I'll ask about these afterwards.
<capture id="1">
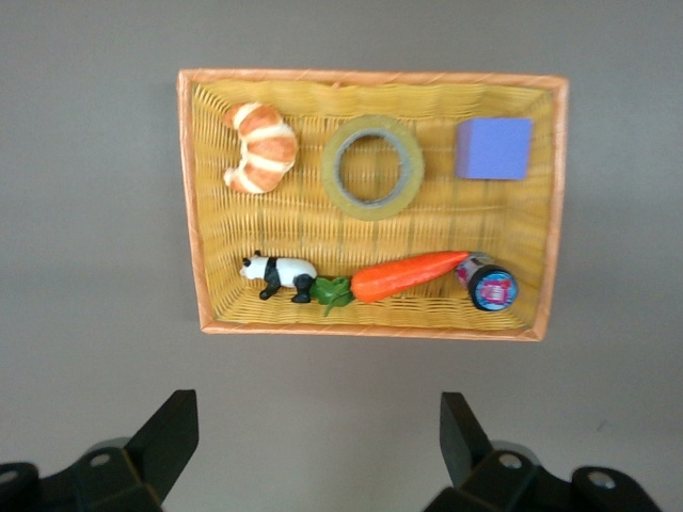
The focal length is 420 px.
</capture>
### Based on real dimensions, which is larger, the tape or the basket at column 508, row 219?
the basket

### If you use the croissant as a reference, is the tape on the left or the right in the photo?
right

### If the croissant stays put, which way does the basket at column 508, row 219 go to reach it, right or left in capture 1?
left

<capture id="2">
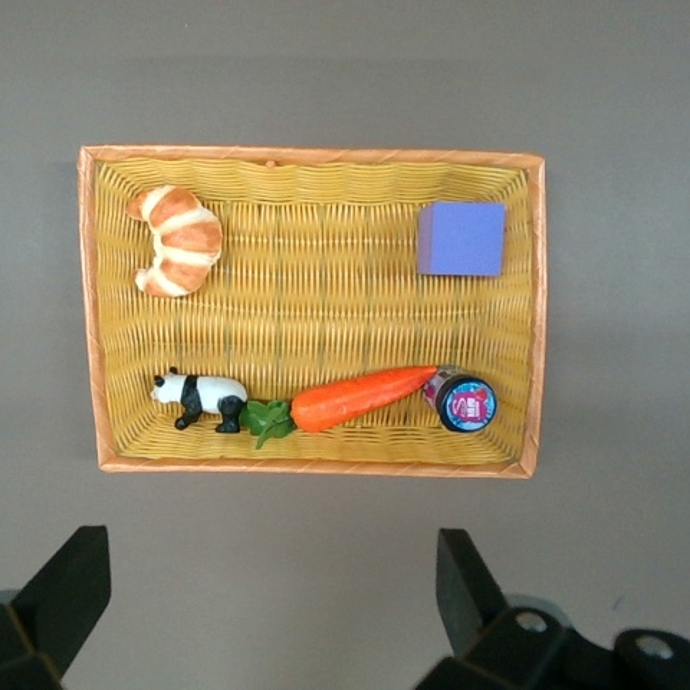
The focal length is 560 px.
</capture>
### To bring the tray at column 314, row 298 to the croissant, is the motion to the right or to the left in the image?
left

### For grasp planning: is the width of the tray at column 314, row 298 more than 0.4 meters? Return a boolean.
false

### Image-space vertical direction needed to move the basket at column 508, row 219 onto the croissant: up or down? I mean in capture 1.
up

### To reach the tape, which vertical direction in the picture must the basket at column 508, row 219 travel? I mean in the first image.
up

